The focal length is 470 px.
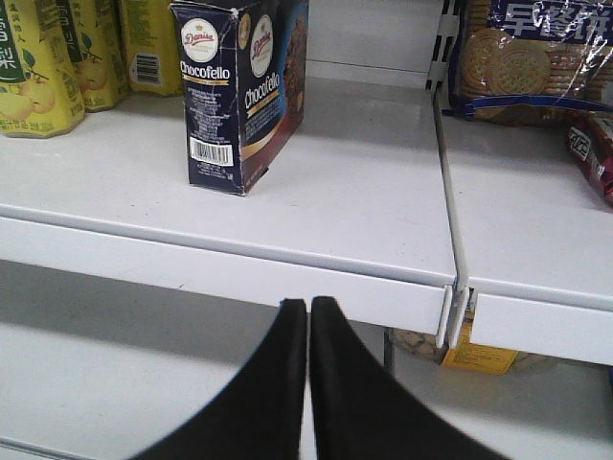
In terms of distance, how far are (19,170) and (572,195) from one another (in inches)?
16.00

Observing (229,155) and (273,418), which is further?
(229,155)

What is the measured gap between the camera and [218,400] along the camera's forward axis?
7.3cm

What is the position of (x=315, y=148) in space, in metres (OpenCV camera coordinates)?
(0.009, -0.059, 0.413)

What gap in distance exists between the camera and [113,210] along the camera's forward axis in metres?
0.31

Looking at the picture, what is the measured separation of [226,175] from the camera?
0.32 metres

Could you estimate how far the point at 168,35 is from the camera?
18.18 inches

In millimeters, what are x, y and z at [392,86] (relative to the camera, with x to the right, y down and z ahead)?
(106, -156, 574)

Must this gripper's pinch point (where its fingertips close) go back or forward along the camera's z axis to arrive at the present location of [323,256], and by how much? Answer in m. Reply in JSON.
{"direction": "forward", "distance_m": 0.162}

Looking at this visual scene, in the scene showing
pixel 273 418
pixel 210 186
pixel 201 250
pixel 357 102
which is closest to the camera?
pixel 273 418

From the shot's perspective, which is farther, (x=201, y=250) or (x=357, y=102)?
(x=357, y=102)

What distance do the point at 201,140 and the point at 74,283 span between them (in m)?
0.49

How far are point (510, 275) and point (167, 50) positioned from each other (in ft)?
1.24

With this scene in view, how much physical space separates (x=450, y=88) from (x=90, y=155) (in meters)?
0.35

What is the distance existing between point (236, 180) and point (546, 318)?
20.6cm

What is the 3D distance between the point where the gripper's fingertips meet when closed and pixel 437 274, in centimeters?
17.2

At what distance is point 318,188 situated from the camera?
351mm

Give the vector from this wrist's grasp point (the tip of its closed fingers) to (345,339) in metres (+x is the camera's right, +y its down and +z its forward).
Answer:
(0.008, -0.006, -0.028)

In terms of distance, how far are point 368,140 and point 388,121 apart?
5.6 centimetres

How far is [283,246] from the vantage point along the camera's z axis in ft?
0.94

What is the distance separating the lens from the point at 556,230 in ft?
1.01

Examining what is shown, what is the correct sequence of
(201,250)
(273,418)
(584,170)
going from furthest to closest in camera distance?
1. (584,170)
2. (201,250)
3. (273,418)

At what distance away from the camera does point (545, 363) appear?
1.900 ft

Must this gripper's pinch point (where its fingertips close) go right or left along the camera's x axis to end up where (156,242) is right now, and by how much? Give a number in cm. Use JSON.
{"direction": "left", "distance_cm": 9.2}

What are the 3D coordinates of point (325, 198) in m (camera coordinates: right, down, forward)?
(0.015, -0.012, 0.339)

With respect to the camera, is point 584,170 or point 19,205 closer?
point 19,205

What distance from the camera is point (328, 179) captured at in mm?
364
